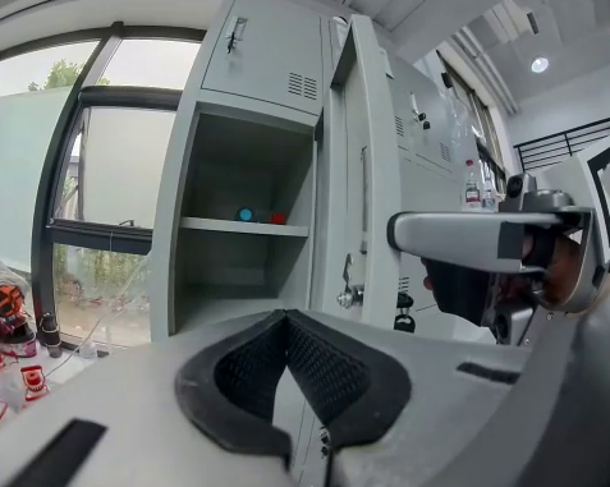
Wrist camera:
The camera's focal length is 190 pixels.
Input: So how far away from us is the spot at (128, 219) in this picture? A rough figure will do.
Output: 0.82 m
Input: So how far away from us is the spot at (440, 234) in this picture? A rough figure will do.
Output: 0.10 m
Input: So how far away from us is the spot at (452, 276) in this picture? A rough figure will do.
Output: 0.14 m
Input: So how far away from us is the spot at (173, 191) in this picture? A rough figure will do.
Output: 0.25 m
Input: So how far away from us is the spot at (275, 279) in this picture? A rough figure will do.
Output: 0.61 m
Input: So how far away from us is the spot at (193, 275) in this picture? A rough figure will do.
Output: 0.61 m
